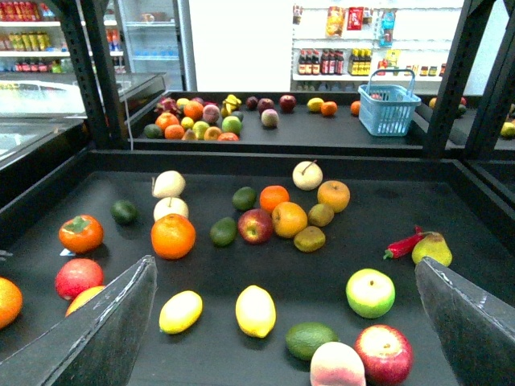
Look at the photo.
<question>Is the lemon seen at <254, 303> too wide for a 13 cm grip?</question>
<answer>Nope</answer>
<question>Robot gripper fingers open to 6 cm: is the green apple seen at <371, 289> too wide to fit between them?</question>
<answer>Yep</answer>
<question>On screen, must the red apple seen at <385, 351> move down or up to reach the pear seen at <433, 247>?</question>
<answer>up</answer>
